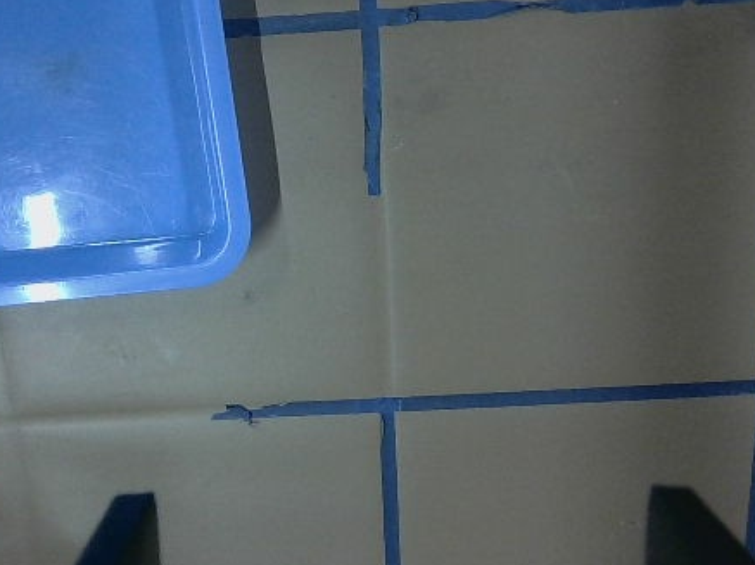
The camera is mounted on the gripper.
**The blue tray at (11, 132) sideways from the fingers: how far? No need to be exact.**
20 centimetres to the left.

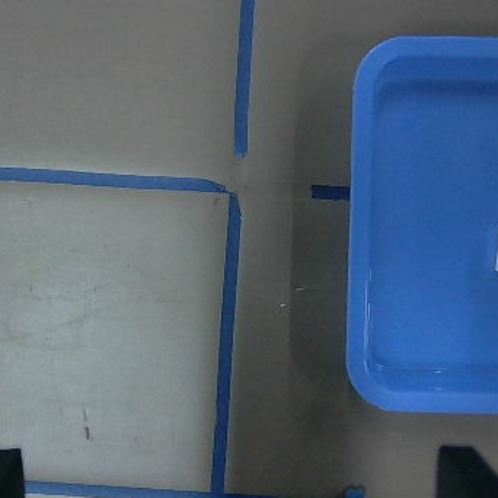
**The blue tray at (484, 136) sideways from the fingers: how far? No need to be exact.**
21 centimetres to the right.

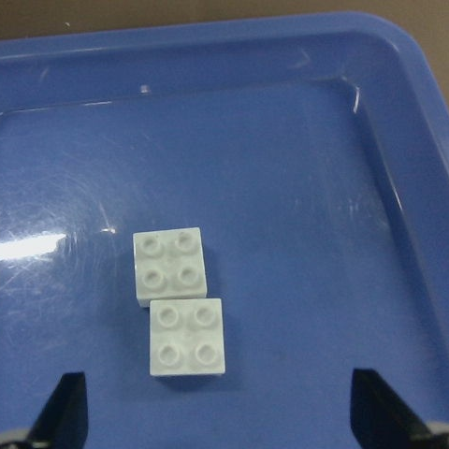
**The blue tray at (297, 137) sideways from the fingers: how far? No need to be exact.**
5 centimetres to the right.

